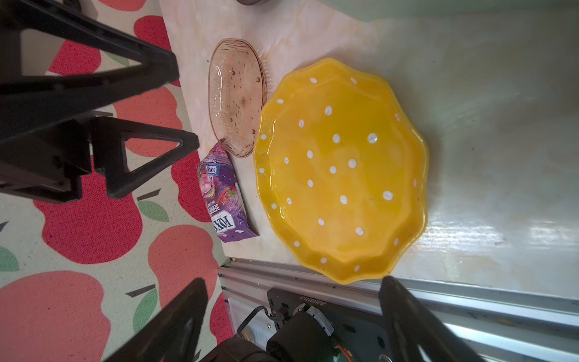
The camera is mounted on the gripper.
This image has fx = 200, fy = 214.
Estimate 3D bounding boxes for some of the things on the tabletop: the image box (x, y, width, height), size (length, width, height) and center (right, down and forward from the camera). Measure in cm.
yellow polka dot plate: [254, 59, 175, 225]; [18.9, 18.8, 2.3]; [3.2, -0.6, 20.7] cm

